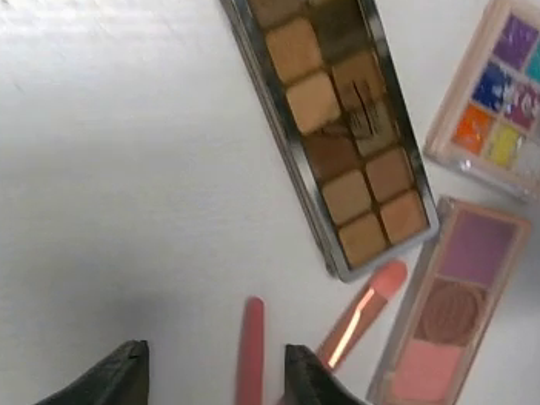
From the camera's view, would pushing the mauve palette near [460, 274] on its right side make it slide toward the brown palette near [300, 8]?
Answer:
yes
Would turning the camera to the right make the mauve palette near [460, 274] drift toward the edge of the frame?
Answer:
no
